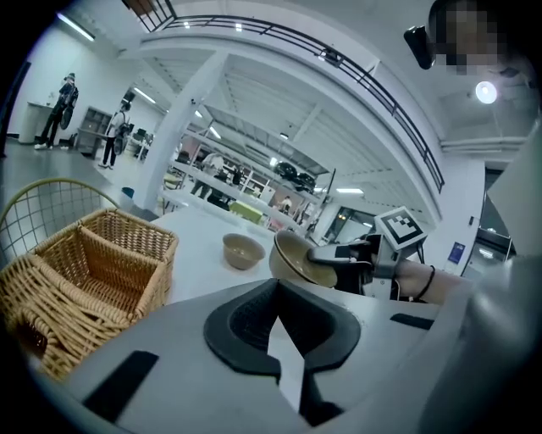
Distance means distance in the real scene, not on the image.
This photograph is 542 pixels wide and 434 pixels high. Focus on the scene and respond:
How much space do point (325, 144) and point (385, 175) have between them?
1520 millimetres

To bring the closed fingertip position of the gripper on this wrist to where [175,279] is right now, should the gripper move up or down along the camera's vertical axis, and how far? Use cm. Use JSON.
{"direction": "down", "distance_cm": 5.9}

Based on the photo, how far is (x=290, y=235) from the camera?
0.23 metres

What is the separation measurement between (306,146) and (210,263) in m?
3.70

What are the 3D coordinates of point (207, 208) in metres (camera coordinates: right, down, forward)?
(-0.974, -0.108, 1.729)

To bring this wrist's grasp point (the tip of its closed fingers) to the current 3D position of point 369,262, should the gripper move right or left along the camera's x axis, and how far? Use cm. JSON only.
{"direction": "right", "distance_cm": 13.5}

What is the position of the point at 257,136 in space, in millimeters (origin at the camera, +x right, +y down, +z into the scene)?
(-249, -1149, 1668)

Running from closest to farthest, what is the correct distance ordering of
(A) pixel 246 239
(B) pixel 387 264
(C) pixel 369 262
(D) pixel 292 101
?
1. (B) pixel 387 264
2. (C) pixel 369 262
3. (A) pixel 246 239
4. (D) pixel 292 101

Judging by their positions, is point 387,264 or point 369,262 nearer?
point 387,264

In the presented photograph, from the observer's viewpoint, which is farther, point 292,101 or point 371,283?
point 292,101

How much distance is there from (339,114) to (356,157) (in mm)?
1436

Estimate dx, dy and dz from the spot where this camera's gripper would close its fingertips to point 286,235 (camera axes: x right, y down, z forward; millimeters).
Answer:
(14, -18, 115)

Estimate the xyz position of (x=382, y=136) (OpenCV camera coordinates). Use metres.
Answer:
(1.528, -1.126, 1.313)

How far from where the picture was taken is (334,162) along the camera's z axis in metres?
3.25

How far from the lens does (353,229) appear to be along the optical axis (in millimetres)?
4514

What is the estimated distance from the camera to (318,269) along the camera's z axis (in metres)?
0.20

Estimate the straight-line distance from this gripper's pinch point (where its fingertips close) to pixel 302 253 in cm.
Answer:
13.3

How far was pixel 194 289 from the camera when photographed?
0.600ft

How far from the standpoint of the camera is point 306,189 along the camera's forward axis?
1.54m

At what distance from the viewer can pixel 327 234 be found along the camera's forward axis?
5173 millimetres

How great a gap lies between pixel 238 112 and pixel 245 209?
2860 millimetres

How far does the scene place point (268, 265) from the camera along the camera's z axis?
1.208ft

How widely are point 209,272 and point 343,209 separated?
5.63 meters

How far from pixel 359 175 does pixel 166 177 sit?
4.27 m

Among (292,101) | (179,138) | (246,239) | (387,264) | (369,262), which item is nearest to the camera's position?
(387,264)

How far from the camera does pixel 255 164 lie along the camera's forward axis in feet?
4.51

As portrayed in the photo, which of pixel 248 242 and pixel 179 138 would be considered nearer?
pixel 248 242
